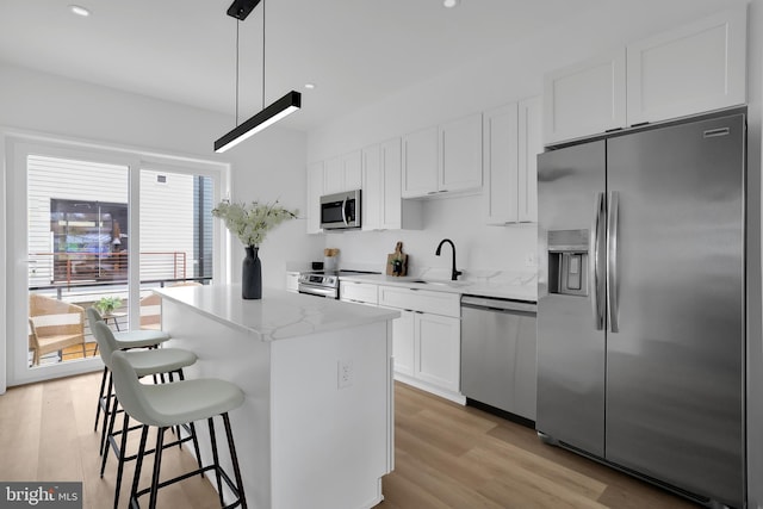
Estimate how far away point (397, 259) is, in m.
4.312
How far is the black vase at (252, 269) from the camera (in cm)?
242.6
